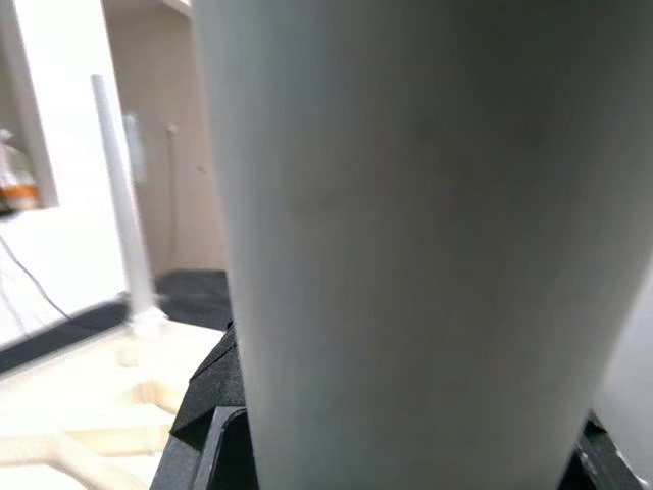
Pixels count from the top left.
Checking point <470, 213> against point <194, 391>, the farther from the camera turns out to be point <194, 391>.
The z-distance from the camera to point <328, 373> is 5.4 cm.
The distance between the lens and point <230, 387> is 6.9 cm.
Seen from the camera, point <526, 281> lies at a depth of 4.6 cm.
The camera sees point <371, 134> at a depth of 4.3 cm.
